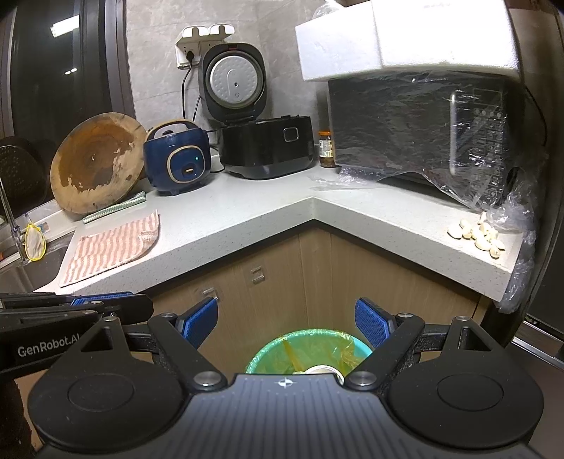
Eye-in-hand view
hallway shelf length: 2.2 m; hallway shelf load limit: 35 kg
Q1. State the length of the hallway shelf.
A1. The hallway shelf is 2.2 m long.

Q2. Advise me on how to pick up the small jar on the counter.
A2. Grip it gently around its sides and keep it upright as you lift.

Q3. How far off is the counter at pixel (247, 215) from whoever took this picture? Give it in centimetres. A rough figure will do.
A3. Close to 52 cm.

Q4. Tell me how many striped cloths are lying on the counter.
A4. There is one striped cloth on the counter.

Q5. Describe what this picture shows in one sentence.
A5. A robot's black gripper is in front of a corner kitchen counter holding cooking appliances, a striped cloth, a big round wooden tray and a plastic-wrapped appliance, with a green tub below.

